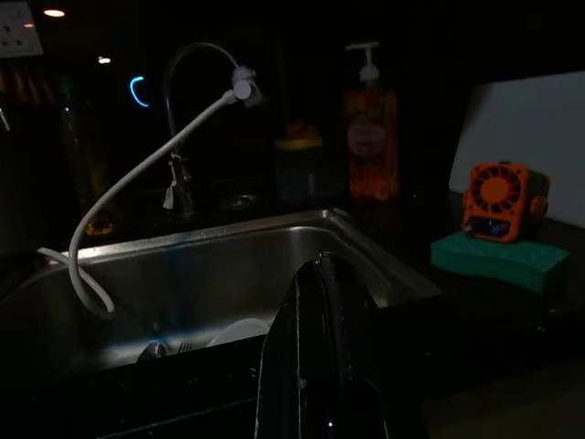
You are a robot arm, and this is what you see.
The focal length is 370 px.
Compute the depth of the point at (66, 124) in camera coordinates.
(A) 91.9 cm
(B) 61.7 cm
(B)
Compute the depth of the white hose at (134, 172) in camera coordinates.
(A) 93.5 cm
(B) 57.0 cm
(B)
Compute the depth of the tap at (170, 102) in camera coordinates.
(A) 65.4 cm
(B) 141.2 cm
(A)
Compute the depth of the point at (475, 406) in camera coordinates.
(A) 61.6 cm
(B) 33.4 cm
(B)
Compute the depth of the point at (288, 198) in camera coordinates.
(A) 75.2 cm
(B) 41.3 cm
(A)
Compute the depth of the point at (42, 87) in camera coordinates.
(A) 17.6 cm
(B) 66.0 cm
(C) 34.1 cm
(B)
